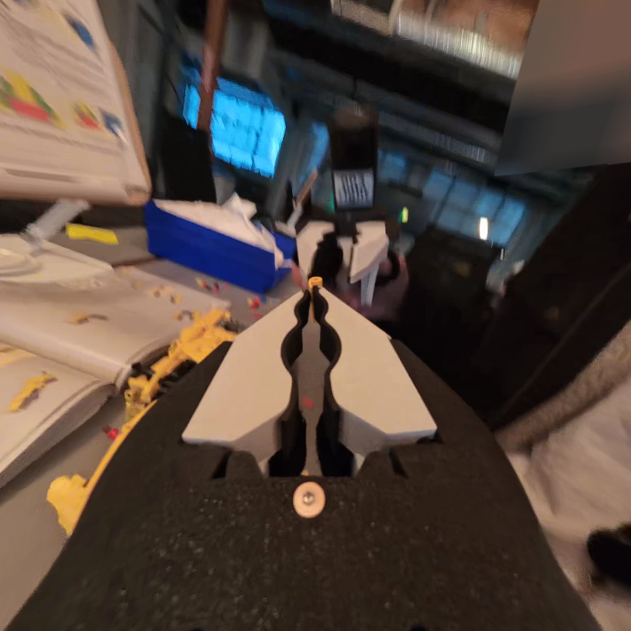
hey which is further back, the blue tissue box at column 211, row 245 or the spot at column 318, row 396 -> The blue tissue box at column 211, row 245
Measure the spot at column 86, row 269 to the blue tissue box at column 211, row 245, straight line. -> 0.20 m
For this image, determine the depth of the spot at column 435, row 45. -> 2.67 m
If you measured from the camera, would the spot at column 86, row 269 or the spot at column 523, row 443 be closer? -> The spot at column 523, row 443
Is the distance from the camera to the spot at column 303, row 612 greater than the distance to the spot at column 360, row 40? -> No
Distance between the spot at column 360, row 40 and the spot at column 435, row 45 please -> 0.80 m
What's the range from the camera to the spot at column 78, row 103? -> 0.33 m
